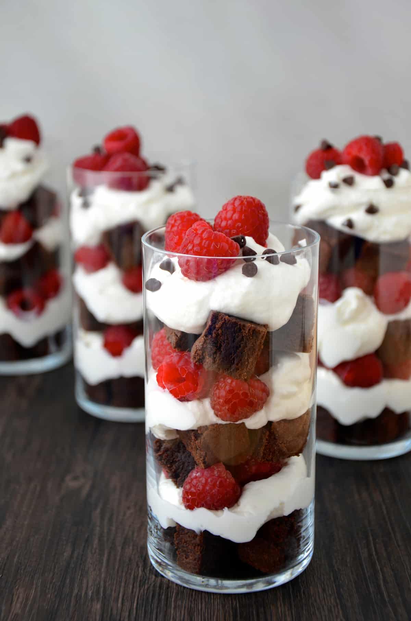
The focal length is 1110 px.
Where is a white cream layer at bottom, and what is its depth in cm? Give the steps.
Position in the image: (246, 507)
Edge pixels: (156, 516), (313, 492)
Size in pixels = sqrt((313 - 156)^2 + (516 - 492)^2) = 159 px
Actual size: about 6.9 cm
Distance = focal length * actual size / size in pixels = 1110 * 6.9 / 159 = 48.2 cm
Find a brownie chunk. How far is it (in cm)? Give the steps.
Position in the image: (229, 345)
Edge pixels: (192, 346), (262, 344)
Size in pixels = sqrt((262 - 192)^2 + (346 - 344)^2) = 70 px
Actual size: about 2.9 cm
Distance = focal length * actual size / size in pixels = 1110 * 2.9 / 70 = 46.0 cm
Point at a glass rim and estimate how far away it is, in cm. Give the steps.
Position in the image: (231, 258)
Edge pixels: (144, 245), (319, 240)
Size in pixels = sqrt((319 - 144)^2 + (245 - 240)^2) = 175 px
Actual size: about 7.7 cm
Distance = focal length * actual size / size in pixels = 1110 * 7.7 / 175 = 48.8 cm
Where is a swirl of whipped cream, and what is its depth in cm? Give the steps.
Position in the image: (230, 293)
Edge pixels: (148, 304), (308, 281)
Size in pixels = sqrt((308 - 148)^2 + (304 - 281)^2) = 162 px
Actual size: about 6.7 cm
Distance = focal length * actual size / size in pixels = 1110 * 6.7 / 162 = 45.9 cm
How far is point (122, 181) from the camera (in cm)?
63.6
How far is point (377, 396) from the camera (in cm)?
59.0
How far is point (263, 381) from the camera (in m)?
0.465
